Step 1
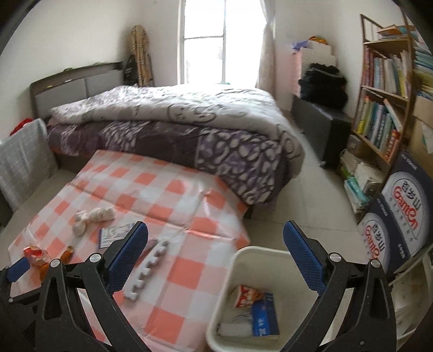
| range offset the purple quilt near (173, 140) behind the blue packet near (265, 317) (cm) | 26.1 |
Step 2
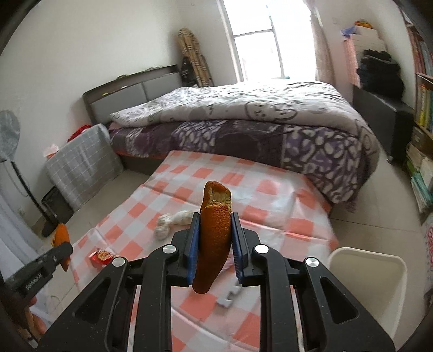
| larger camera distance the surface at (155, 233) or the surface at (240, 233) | surface at (155, 233) |
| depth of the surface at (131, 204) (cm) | 52.2 |
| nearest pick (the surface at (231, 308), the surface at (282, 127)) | surface at (231, 308) |
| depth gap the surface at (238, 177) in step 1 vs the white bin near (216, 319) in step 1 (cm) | 33.3 |
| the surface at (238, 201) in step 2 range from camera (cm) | 42.8 |
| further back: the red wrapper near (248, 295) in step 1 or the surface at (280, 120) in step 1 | surface at (280, 120) in step 1 |
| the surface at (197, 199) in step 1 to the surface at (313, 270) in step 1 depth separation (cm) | 37.2 |
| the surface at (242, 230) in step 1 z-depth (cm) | 39.4 |
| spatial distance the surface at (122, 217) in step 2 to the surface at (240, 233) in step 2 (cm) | 51.4 |
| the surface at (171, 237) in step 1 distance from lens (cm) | 33.2 |
